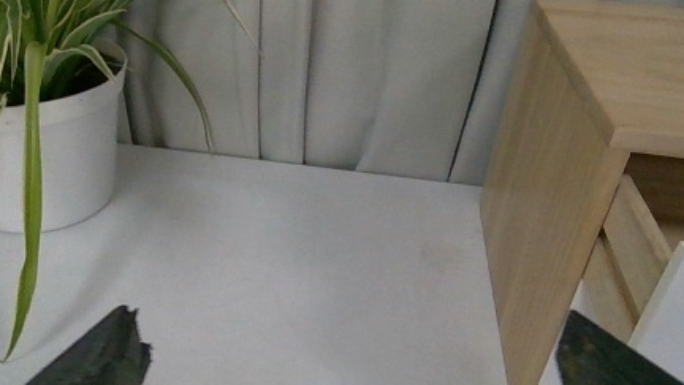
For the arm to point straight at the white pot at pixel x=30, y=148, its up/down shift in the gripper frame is 102 millimetres down.
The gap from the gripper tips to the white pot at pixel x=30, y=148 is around 366 millimetres.
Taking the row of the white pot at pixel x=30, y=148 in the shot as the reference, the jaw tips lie below it.
